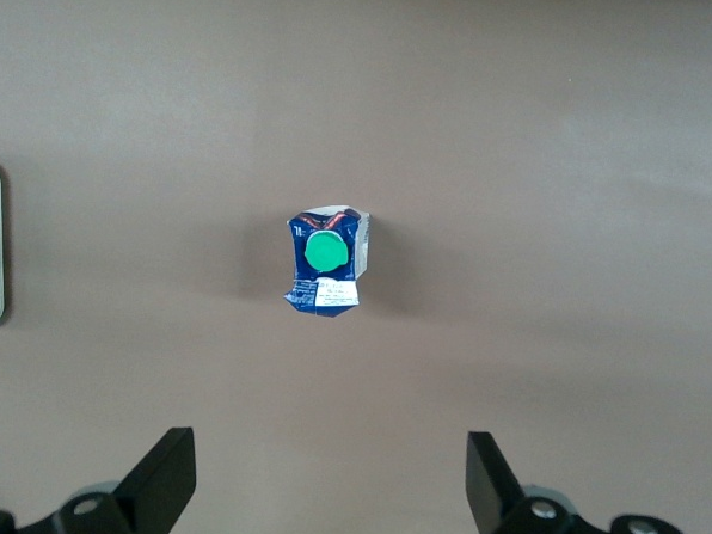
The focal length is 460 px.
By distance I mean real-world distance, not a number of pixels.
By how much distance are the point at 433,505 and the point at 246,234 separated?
17.38 inches

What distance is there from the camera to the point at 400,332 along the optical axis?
584 millimetres

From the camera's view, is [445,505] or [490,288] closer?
[490,288]

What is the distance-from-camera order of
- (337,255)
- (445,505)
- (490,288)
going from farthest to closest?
(445,505)
(490,288)
(337,255)

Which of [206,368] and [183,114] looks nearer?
[183,114]

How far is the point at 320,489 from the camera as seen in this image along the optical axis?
2.052 feet

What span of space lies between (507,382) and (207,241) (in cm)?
42.0

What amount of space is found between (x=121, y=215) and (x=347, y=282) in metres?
0.350

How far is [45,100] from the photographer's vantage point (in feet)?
1.824

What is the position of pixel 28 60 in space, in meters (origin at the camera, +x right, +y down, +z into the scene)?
(-0.384, -0.242, 0.549)

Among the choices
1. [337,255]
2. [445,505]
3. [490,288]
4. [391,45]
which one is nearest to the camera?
[337,255]

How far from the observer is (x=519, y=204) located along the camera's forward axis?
0.551 meters

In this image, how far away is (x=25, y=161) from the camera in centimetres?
56.9

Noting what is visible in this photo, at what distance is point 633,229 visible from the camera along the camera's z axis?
1.804 feet

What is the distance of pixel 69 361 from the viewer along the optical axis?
0.609 meters

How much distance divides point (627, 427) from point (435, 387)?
0.260 meters

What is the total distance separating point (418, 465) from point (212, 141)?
0.492 meters

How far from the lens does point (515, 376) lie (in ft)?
1.925

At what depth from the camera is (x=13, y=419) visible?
0.627 m

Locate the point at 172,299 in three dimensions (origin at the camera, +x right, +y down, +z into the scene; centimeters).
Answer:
(-23.3, 4.1, 59.0)

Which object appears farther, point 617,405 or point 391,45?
point 617,405

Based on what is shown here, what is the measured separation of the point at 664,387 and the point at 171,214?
0.663m

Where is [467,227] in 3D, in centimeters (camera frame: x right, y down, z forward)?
(13.5, -4.8, 55.9)
